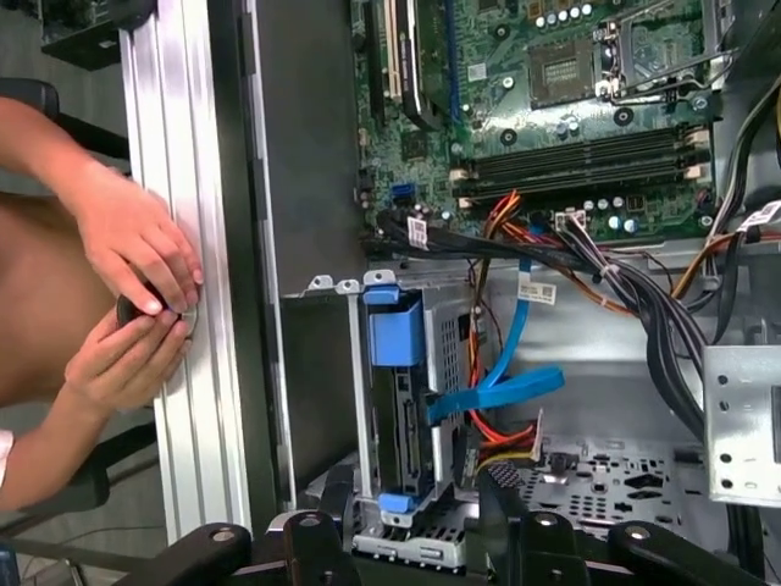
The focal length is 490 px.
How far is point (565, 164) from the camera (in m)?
0.324
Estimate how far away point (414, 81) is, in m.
0.300
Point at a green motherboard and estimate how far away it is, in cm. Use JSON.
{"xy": [514, 70], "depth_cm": 34.1}
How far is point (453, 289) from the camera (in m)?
0.289
